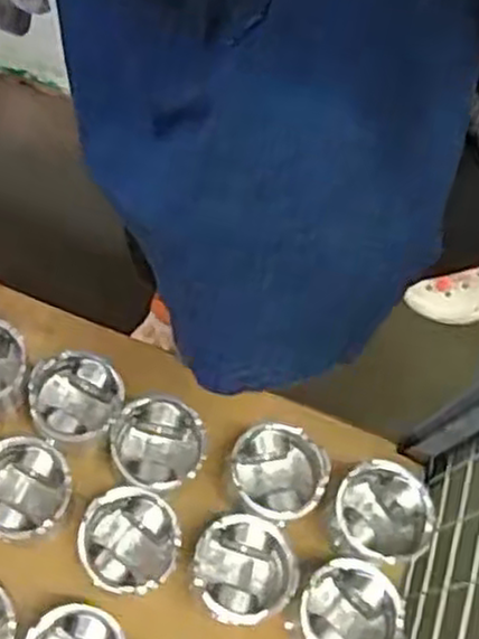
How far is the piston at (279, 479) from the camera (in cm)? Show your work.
Edge pixels: (227, 472), (331, 472)
Real size ≈ 10.1 cm
Size in the image = 331 - 227 = 104 px
Focal length ≈ 800 px
Depth = focal length * real size / size in the image = 800 * 10.1 / 104 = 77.7 cm
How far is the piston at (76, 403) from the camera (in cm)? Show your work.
Edge pixels: (26, 397), (124, 397)
Real size ≈ 9.8 cm
Size in the image = 124 - 26 = 98 px
Depth = focal length * real size / size in the image = 800 * 9.8 / 98 = 80.0 cm
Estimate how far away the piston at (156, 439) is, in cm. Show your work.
Edge pixels: (161, 395), (161, 495)
Real size ≈ 9.8 cm
Size in the image = 495 - 395 = 100 px
Depth = focal length * real size / size in the image = 800 * 9.8 / 100 = 78.4 cm
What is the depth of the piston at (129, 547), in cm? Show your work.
Edge pixels: (126, 485), (126, 595)
Real size ≈ 10.3 cm
Size in the image = 595 - 485 = 110 px
Depth = focal length * real size / size in the image = 800 * 10.3 / 110 = 74.9 cm
